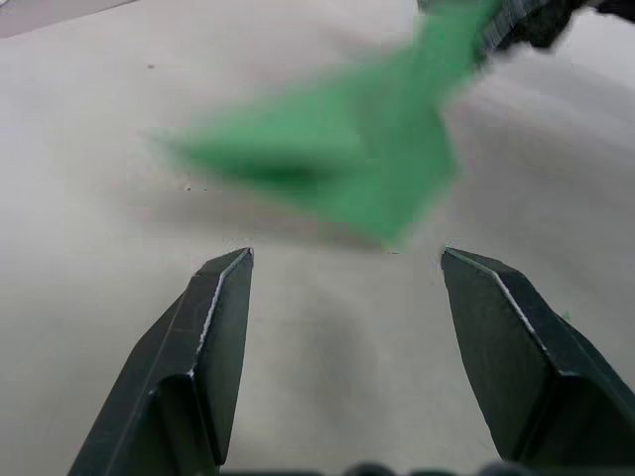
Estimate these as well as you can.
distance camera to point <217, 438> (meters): 0.07
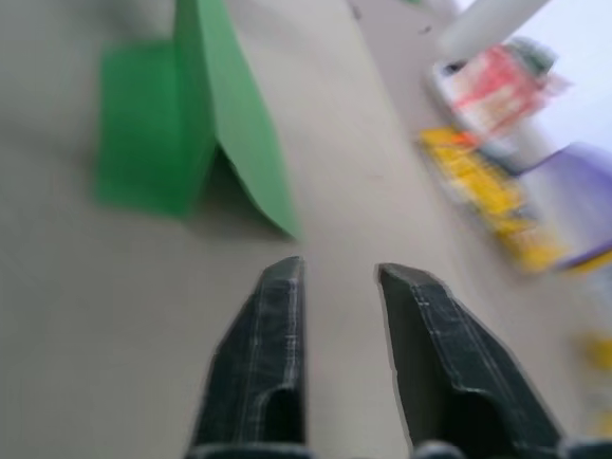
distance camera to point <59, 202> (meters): 0.12
